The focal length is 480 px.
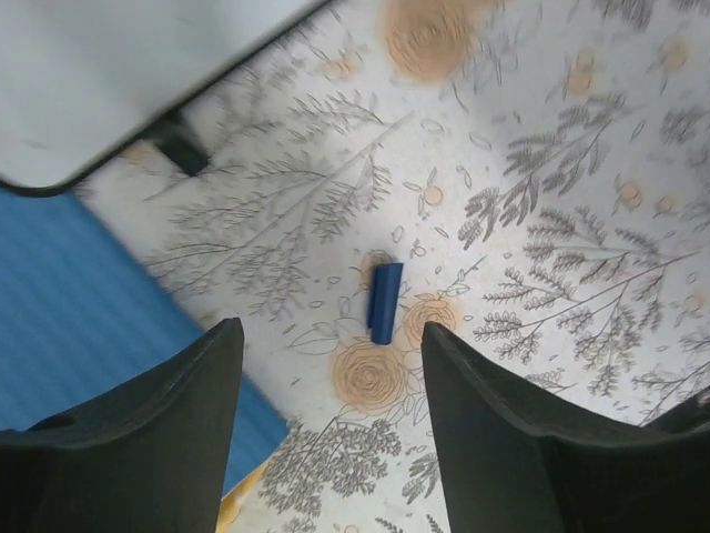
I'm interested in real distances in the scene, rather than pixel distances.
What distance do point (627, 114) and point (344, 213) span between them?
0.148 meters

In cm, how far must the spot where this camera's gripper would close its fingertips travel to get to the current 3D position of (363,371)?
10.7

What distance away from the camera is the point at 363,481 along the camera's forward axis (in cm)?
25.8

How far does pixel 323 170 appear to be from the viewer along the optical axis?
0.774ft

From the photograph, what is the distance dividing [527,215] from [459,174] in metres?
0.040

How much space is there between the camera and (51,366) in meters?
0.228

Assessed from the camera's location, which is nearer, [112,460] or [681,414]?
[112,460]

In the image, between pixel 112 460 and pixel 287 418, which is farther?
pixel 287 418

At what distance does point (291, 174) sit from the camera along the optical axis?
0.773ft

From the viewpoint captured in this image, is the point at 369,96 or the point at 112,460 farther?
the point at 369,96

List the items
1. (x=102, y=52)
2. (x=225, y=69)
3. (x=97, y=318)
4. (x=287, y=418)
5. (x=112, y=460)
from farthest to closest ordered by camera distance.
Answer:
(x=287, y=418), (x=97, y=318), (x=225, y=69), (x=102, y=52), (x=112, y=460)

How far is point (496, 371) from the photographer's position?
10.3 centimetres

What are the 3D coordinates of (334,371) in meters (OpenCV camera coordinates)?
(-0.011, 0.055, 0.249)

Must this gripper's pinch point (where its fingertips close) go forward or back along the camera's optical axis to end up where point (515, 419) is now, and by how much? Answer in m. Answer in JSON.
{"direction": "back", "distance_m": 0.072}

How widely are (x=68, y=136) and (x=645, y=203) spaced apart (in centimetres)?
27.1

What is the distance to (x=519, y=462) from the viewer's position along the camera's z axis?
0.070m

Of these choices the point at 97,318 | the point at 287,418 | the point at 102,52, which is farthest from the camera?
the point at 287,418

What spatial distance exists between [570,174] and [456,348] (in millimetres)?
162

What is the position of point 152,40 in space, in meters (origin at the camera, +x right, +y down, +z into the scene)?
(-0.077, -0.086, 0.178)

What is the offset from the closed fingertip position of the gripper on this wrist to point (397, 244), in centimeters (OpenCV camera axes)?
(2.8, -3.1, 9.3)

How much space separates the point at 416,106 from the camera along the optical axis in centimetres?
23.3

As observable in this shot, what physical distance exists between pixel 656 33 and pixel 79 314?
0.310m

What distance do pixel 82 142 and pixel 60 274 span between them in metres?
0.067

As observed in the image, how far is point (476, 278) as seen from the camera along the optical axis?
0.806ft

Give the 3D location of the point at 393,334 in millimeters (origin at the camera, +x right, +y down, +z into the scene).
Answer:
(20, 35, 248)

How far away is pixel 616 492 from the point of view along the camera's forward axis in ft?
0.166

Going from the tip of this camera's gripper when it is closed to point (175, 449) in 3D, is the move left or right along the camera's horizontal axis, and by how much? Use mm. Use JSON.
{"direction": "left", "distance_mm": 26}
